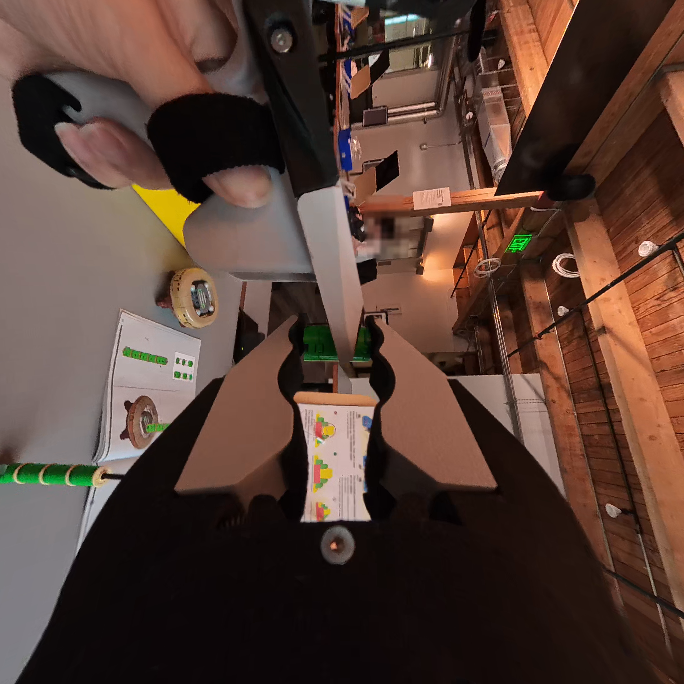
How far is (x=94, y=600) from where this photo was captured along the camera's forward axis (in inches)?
1.85

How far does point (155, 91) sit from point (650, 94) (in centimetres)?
390.8

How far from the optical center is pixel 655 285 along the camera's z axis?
2.58m

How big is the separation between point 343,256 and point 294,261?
0.02 meters

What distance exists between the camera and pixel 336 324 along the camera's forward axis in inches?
4.40

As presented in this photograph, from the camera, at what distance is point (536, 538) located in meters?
0.05

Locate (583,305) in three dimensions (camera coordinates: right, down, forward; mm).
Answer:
(2399, -361, 2886)

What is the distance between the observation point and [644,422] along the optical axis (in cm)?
250.9

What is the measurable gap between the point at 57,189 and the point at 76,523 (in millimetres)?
373

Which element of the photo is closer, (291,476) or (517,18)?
(291,476)

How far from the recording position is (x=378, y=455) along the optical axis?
71mm

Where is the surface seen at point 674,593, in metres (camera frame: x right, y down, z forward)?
(2.571, 1.956, 2.238)

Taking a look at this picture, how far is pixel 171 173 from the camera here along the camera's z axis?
9.4 cm

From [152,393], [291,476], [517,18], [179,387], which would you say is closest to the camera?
[291,476]

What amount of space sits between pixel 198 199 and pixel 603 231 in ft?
14.10

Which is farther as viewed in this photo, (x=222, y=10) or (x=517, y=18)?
(x=517, y=18)

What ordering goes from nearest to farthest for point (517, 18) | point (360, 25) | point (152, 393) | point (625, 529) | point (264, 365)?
point (264, 365), point (152, 393), point (625, 529), point (360, 25), point (517, 18)

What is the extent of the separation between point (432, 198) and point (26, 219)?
3872mm

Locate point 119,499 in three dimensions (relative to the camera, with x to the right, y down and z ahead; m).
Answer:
(-0.047, 0.033, 0.061)

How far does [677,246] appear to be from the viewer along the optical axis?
2345 millimetres

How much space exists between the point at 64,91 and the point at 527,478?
18.9cm

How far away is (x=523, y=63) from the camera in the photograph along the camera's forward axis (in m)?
4.08

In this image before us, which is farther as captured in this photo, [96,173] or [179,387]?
[179,387]
